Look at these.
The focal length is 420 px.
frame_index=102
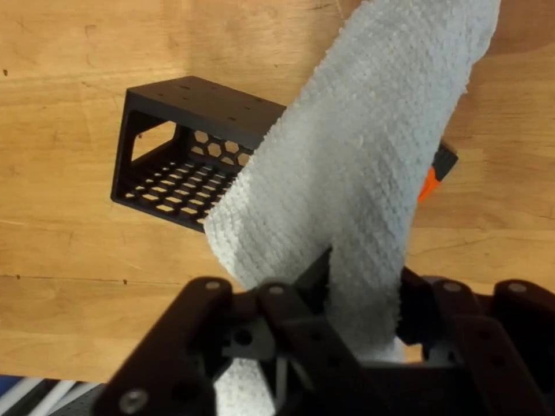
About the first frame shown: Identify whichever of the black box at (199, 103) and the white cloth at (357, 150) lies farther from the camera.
The black box
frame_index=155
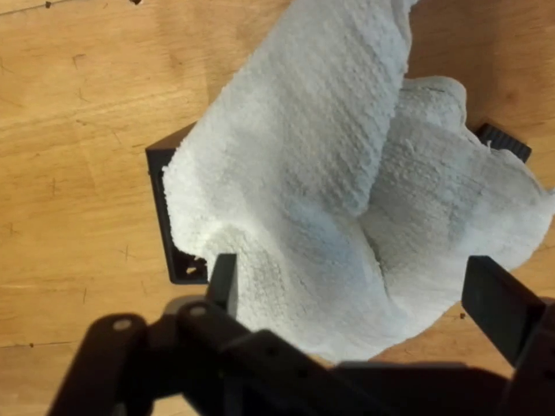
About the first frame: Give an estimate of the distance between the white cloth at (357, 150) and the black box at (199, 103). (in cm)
18.3 centimeters
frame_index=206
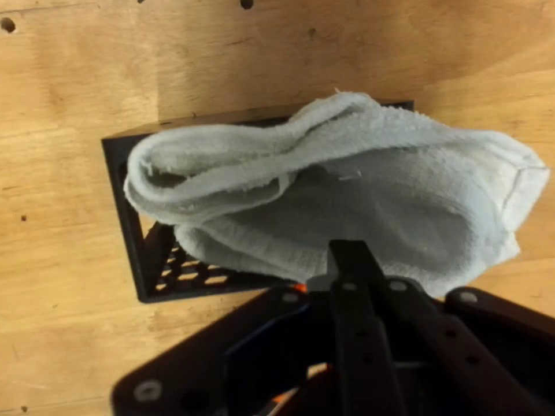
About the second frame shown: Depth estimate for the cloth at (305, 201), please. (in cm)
17.9 centimeters
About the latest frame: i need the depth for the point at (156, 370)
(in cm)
9.1 centimeters
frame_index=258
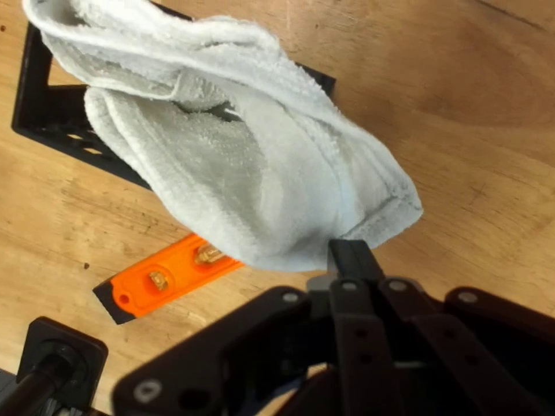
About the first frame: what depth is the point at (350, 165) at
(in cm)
14.7 centimeters
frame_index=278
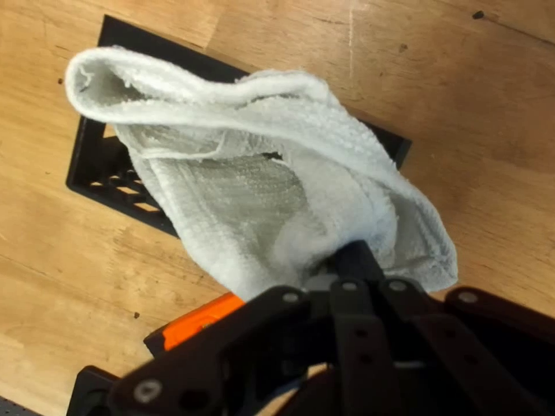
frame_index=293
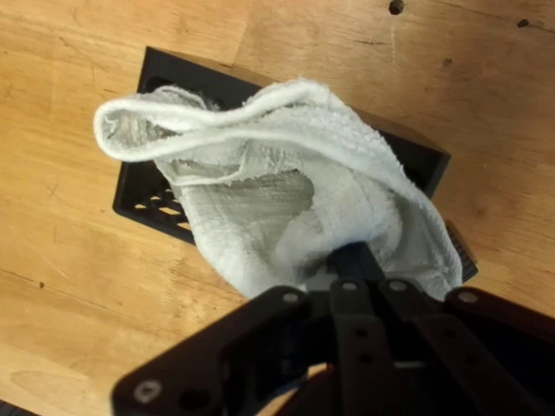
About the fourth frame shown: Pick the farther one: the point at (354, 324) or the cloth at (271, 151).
The cloth at (271, 151)
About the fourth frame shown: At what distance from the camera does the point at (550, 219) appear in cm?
31.3 centimeters
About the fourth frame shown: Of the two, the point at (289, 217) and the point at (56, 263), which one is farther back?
The point at (56, 263)
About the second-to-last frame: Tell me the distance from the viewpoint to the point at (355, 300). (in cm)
12.0 centimeters
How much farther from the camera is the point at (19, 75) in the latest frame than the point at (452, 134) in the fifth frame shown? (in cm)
5.2 centimeters
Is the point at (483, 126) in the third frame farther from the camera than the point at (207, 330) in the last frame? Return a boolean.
True
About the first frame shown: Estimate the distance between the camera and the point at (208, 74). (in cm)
38.6 centimeters
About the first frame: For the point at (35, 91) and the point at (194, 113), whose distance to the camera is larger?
The point at (35, 91)
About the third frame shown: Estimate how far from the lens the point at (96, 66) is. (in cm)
29.1 centimeters
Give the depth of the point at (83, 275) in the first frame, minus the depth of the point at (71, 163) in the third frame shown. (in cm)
17.7 centimeters
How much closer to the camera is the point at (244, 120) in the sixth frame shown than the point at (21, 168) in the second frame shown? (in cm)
20.7 centimeters
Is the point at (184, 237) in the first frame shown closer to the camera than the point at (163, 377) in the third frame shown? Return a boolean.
False
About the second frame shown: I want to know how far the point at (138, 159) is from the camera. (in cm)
35.6 centimeters
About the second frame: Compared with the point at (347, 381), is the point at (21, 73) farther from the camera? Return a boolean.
True
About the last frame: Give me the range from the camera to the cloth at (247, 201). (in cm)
17.9 centimeters
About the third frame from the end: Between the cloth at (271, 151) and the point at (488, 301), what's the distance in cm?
9.0 centimeters
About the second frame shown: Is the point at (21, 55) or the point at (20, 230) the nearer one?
The point at (21, 55)
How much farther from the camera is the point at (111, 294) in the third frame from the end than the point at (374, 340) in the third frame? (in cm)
26.5 centimeters
